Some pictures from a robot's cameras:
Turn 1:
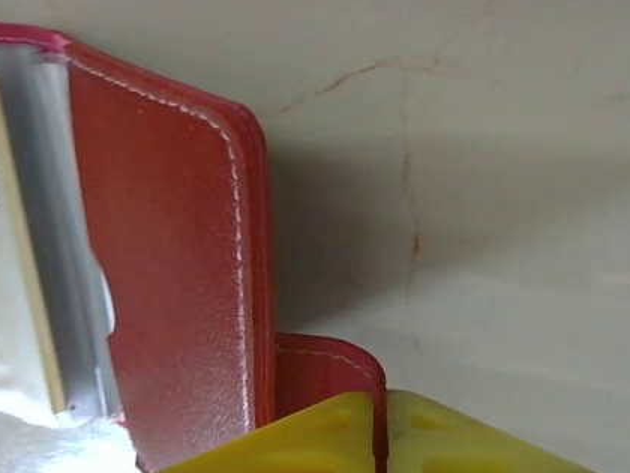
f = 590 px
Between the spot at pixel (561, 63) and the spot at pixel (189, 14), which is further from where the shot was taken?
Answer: spot at pixel (189, 14)
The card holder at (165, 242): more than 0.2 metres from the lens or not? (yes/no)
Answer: No.
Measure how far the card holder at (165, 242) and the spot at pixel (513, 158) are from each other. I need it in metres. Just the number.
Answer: 0.066
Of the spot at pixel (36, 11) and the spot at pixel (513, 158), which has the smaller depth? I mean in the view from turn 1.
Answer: spot at pixel (513, 158)
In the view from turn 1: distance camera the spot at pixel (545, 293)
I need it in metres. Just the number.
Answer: 0.106
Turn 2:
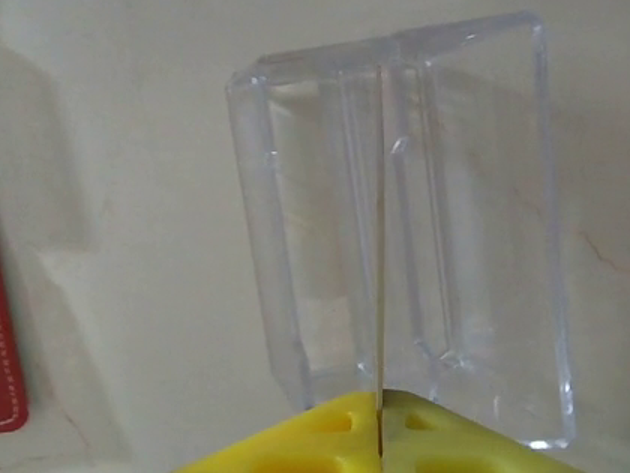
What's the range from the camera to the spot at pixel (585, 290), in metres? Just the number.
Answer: 0.193
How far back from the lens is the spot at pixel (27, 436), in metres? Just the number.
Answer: 0.221
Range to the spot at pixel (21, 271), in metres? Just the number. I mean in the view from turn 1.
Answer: 0.131
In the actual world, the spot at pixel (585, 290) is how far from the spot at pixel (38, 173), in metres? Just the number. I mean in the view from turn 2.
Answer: 0.187
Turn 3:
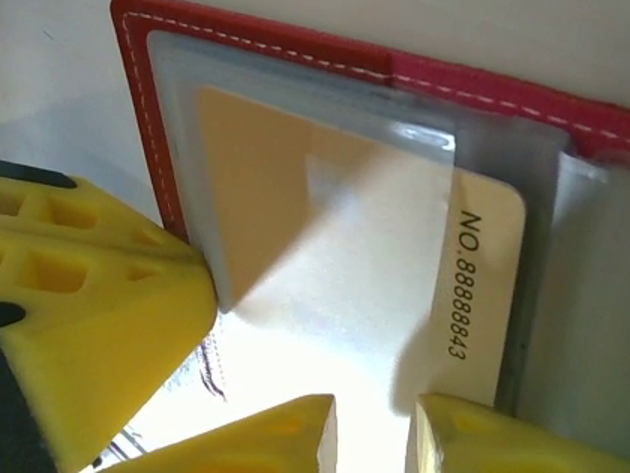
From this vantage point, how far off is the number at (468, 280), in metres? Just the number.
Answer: 0.076
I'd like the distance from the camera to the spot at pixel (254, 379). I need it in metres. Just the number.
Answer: 0.136
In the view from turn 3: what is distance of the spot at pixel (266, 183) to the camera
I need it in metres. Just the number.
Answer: 0.097
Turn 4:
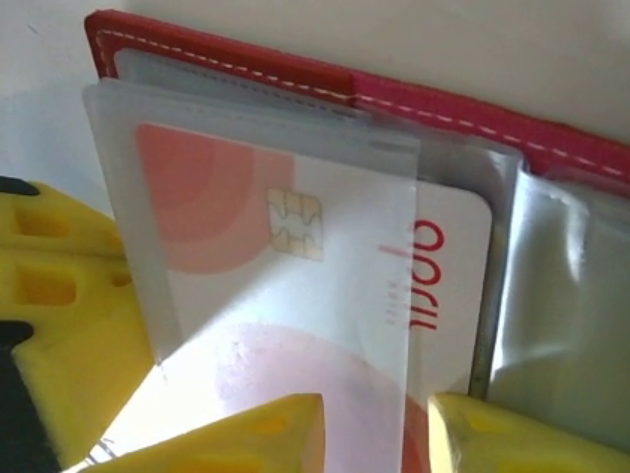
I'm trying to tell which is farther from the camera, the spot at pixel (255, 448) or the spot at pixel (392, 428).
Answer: spot at pixel (392, 428)
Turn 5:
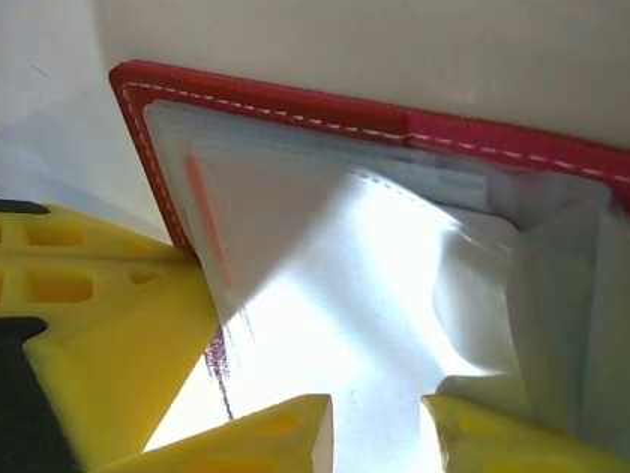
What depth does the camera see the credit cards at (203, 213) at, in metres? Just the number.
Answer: 0.103
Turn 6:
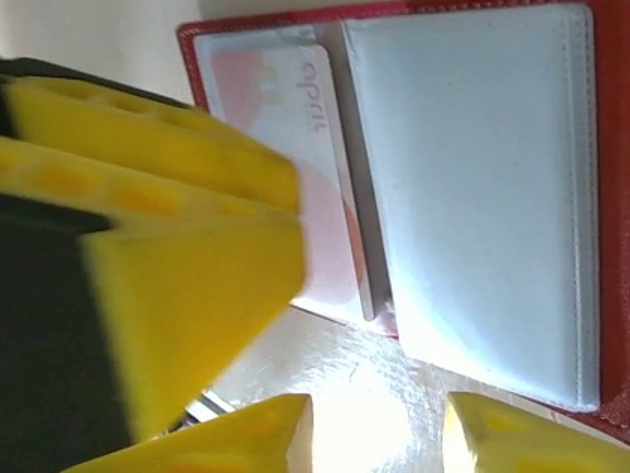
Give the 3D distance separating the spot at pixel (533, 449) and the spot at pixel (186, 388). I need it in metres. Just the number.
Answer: 0.050
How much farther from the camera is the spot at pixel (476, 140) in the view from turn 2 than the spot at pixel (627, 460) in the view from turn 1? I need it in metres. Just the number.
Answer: 0.071
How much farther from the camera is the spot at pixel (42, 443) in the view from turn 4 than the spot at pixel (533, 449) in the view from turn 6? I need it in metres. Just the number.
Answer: 0.042
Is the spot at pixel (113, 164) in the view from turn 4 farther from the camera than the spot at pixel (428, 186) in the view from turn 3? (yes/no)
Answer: Yes.
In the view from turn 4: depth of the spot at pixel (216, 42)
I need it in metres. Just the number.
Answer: 0.089
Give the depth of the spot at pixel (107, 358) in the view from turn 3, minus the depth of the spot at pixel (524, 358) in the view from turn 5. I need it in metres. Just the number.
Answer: 0.034
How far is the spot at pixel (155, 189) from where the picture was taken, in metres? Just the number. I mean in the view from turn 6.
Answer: 0.095
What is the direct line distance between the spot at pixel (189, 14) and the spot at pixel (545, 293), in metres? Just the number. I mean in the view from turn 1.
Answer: 0.084
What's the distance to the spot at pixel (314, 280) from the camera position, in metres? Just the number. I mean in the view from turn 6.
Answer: 0.197
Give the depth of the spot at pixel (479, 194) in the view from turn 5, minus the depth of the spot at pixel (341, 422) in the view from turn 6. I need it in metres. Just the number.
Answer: -0.177
